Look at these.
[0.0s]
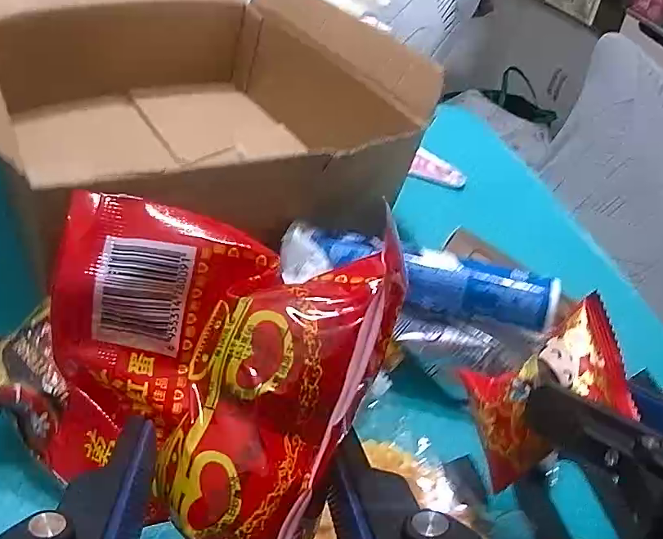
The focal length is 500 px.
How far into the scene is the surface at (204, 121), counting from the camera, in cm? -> Approx. 38.9 centimeters.
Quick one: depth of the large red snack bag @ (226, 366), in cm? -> Approx. 9.9 centimeters.
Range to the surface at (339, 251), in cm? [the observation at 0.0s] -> Approx. 25.4 centimeters.
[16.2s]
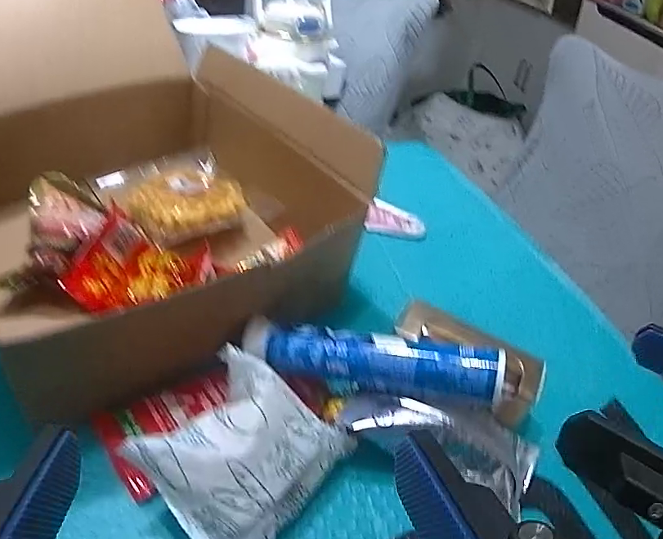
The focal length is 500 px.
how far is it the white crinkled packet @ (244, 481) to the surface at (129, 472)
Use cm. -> Approx. 7.4 centimeters.
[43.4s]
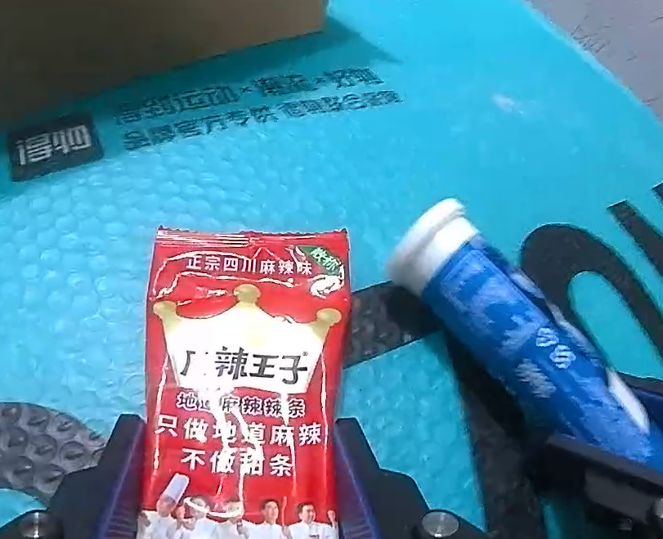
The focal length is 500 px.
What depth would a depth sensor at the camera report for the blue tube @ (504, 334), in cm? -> Approx. 13.4 centimeters.
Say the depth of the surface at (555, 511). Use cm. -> Approx. 13.0 centimeters.
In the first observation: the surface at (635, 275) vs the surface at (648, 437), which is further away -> The surface at (635, 275).
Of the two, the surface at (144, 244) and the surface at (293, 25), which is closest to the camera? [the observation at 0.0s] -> The surface at (144, 244).
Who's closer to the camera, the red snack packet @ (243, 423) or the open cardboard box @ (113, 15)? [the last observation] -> The red snack packet.
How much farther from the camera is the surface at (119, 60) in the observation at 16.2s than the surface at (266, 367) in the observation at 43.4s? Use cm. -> 25.7 centimeters.
